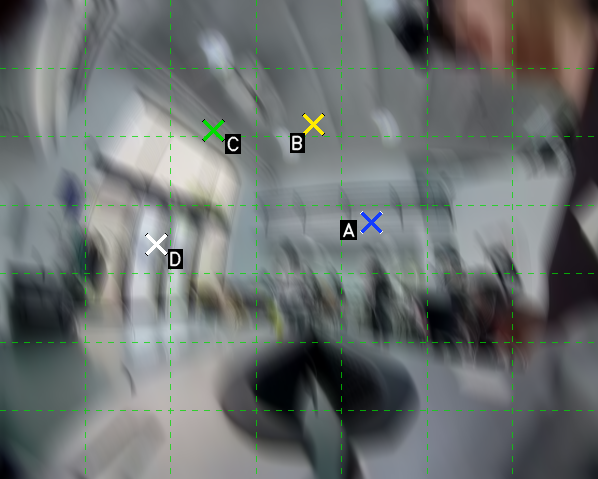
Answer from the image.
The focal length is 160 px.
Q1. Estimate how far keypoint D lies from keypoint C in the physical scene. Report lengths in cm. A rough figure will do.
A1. 317 cm

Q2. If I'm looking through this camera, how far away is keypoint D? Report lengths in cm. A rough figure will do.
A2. 289 cm

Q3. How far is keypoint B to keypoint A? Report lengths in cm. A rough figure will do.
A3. 374 cm

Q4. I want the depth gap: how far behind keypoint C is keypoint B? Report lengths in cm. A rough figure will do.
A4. 115 cm

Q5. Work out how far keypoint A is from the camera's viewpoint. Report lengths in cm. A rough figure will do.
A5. 430 cm

